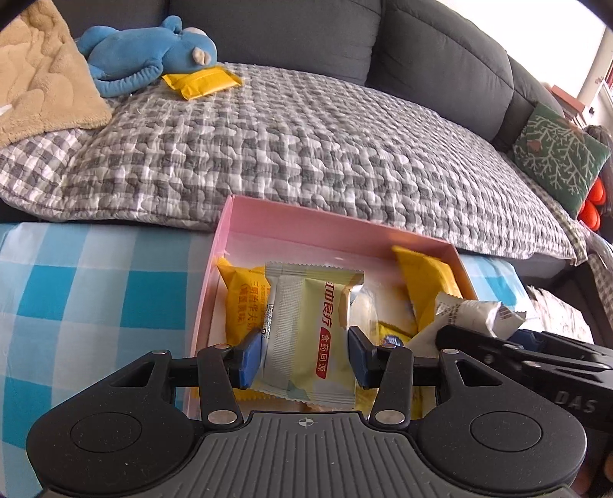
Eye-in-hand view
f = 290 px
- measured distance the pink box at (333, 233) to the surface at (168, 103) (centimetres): 30.3
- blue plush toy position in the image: (150, 49)
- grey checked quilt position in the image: (307, 145)
